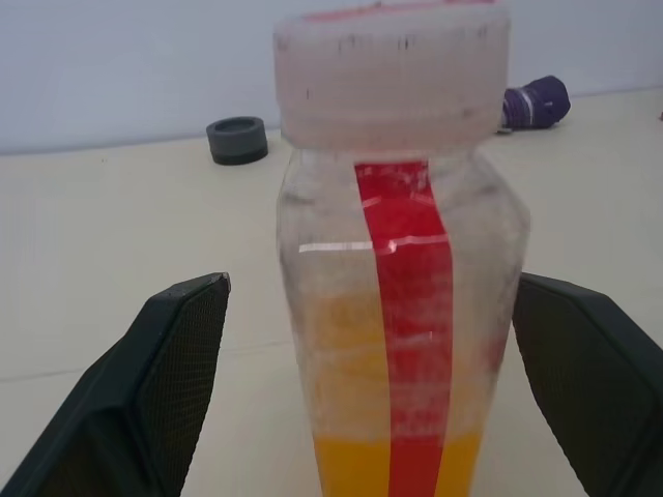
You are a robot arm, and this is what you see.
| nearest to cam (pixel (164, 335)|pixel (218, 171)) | pixel (164, 335) |
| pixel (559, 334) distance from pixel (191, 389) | 7 cm |
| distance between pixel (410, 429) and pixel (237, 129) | 42 cm |
